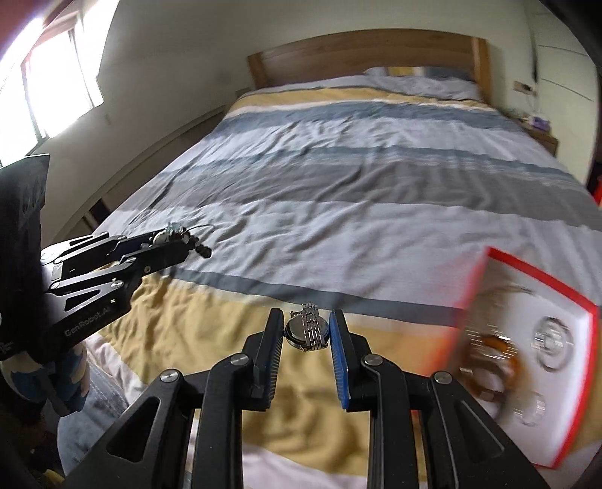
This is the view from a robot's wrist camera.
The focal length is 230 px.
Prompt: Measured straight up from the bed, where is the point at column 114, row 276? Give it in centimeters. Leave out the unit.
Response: 17.1

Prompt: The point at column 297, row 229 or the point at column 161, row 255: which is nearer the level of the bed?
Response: point at column 297, row 229

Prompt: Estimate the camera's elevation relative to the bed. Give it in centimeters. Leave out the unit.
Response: 22.6

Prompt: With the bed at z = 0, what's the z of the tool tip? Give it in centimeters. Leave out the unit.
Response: 10.9

